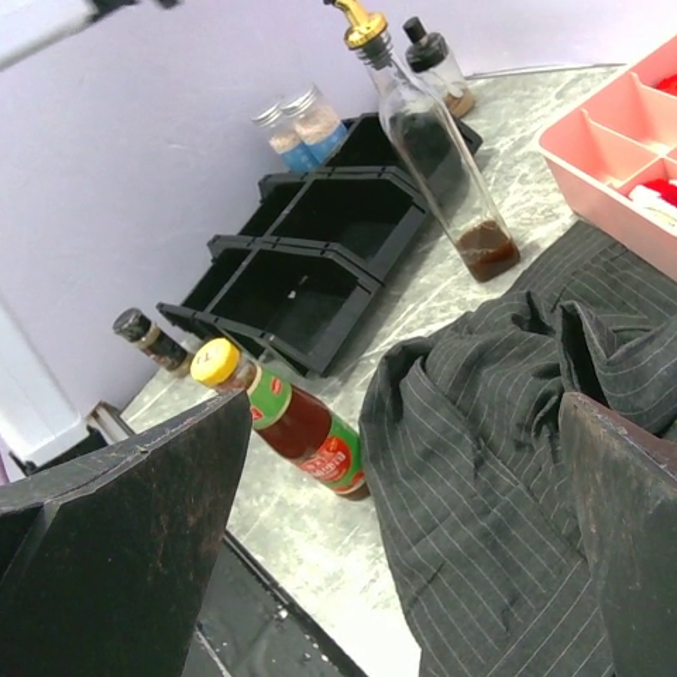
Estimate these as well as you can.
After a 10 inches push forward along its pointing axis, is the end effector still shy of the yellow cap near (x=215, y=363)? Yes or no? Answer: no
lateral delta fingertips to the yellow cap near (x=215, y=363)
Roughly is fine. Answer: left: 5 inches
Distance, please: fingertips to the dark striped cloth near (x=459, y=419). Roughly is fine. Answer: approx. 11 inches
